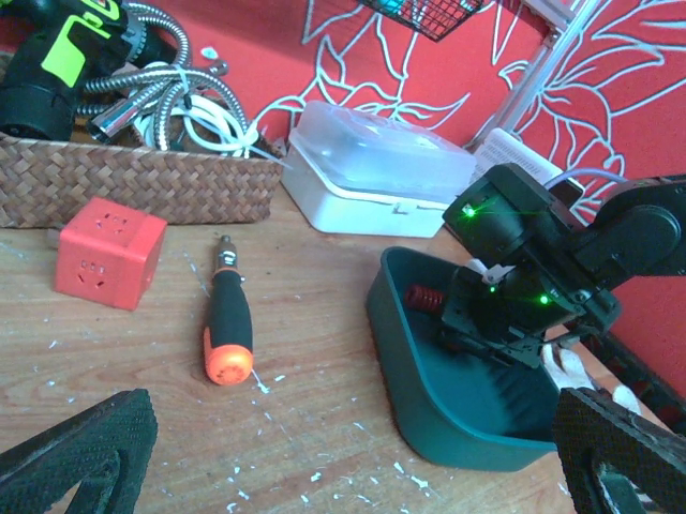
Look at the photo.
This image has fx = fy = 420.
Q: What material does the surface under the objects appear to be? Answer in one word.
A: Wood
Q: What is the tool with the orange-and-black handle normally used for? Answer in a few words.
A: Turning screws
Q: Check if the white lidded box at [375, 170] is closer to camera than the orange-and-black screwdriver at [227, 320]. Write 1 for yes and 0 for no.
A: 0
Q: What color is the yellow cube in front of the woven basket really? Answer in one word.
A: Red
Q: distance from camera to the red cube at [108, 250]? (Unit: centimeters) Digits only.
A: 29.8
